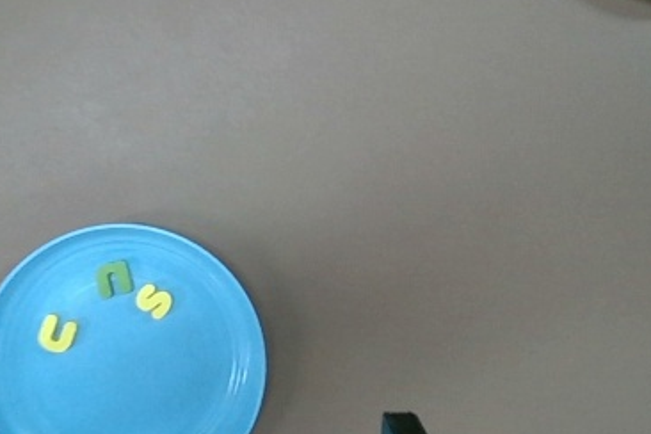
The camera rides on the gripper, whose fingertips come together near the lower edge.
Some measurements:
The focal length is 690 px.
How much does the wrist need to advance for the fingertips to be even with the blue plate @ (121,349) in inches? Leave out the unit. 12.3
Does the direction the gripper faces take it within 2 inches of the blue plate? Return a boolean. False
